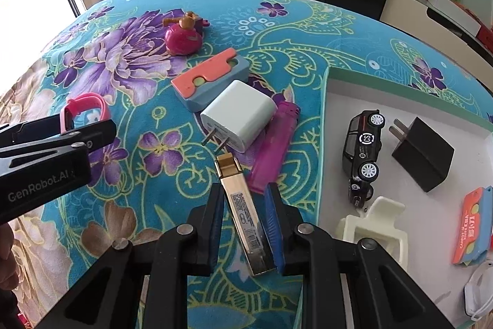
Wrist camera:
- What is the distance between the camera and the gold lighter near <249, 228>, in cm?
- I'd estimate 11.3 cm.
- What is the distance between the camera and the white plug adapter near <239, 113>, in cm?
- I'd estimate 15.2 cm.
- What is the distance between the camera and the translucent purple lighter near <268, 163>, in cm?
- I'd estimate 15.0 cm.
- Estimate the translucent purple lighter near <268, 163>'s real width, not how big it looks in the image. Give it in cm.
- The translucent purple lighter near <268, 163>: about 1.9 cm.
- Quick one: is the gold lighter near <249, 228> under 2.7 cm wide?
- yep
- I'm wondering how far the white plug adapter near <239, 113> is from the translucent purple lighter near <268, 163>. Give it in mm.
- Approximately 41 mm.
